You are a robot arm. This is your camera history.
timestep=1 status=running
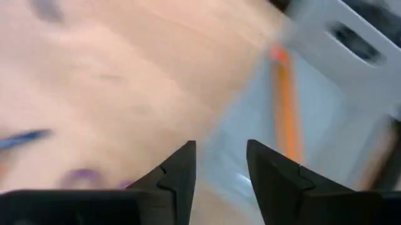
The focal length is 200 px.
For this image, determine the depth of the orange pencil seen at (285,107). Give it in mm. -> 246 millimetres.
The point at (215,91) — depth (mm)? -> 239 millimetres.
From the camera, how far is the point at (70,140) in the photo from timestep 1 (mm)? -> 212 millimetres.
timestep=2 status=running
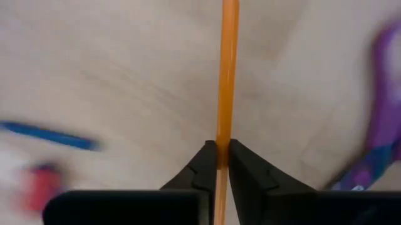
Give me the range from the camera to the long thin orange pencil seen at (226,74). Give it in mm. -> 90 millimetres.
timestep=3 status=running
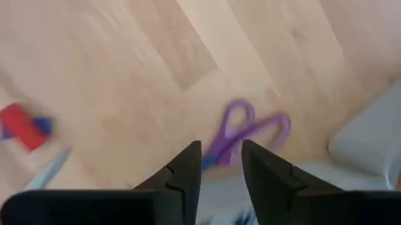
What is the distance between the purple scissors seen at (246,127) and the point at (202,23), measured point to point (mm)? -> 131 millimetres.
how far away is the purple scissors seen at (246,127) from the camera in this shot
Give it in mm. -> 247 millimetres.
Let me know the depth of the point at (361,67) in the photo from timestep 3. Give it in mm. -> 262 millimetres.
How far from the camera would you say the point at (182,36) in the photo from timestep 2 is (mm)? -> 140 millimetres.
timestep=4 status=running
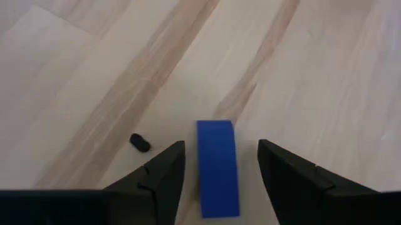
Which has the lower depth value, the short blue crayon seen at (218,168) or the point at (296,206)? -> The point at (296,206).
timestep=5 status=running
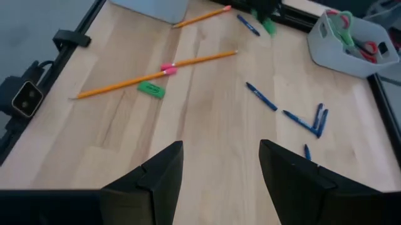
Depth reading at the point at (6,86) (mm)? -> 268 millimetres.
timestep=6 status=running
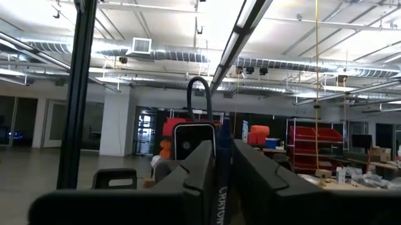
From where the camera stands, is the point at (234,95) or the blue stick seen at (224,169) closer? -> The blue stick seen at (224,169).
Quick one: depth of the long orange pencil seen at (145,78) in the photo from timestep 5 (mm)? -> 384 millimetres.
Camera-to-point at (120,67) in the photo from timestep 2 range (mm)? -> 149 millimetres.
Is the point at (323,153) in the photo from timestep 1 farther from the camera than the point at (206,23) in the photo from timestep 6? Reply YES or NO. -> NO.
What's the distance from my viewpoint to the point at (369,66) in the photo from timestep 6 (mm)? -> 3985 millimetres.
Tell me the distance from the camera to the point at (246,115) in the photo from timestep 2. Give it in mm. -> 146 millimetres.
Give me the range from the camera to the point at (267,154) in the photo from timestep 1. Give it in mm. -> 85 millimetres.
